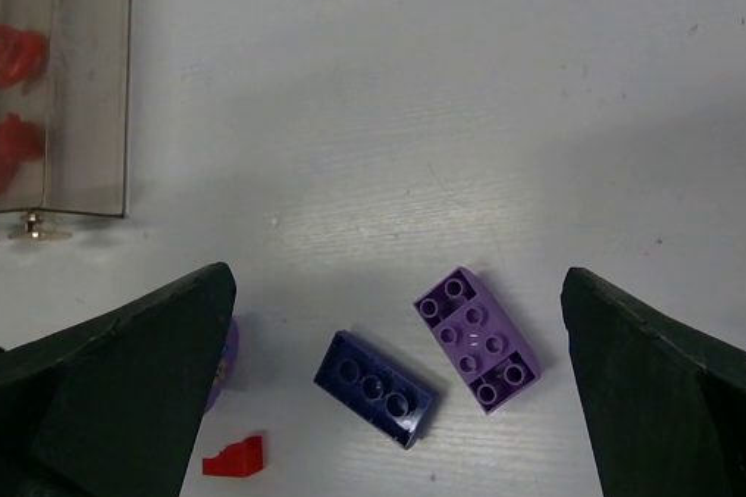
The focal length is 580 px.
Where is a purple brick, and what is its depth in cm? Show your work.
Location: (470, 325)
Endpoints: (440, 281), (516, 393)
Size in the image = √((516 − 440)² + (393 − 281)²) = 135 px
Real size ≈ 6.4 cm
Distance = focal length × real size / size in the image = 580 × 6.4 / 135 = 27.5 cm
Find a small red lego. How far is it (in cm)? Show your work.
Location: (238, 460)
Endpoints: (206, 474), (262, 451)
Size in the image = √((262 − 206)² + (474 − 451)²) = 61 px
Real size ≈ 3.5 cm
Distance = focal length × real size / size in the image = 580 × 3.5 / 61 = 33.3 cm
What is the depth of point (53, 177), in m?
0.356
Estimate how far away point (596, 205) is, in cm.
27.9
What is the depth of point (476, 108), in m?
0.308
